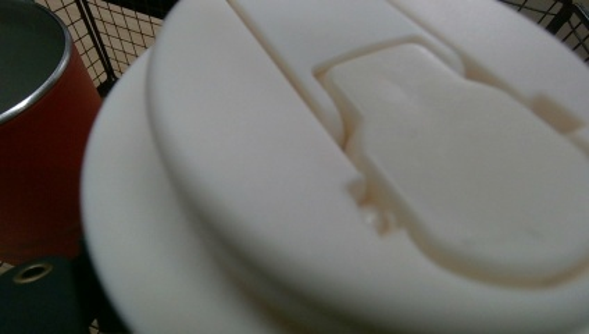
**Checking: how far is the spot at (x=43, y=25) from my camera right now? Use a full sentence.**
The image puts the spot at (x=43, y=25) at a depth of 4.4 inches.

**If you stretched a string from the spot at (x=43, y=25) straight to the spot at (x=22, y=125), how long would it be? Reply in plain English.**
Straight-line distance, the spot at (x=43, y=25) to the spot at (x=22, y=125): 1.8 inches.

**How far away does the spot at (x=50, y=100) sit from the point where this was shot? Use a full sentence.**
Seen from the camera, the spot at (x=50, y=100) lies at a depth of 3.8 inches.

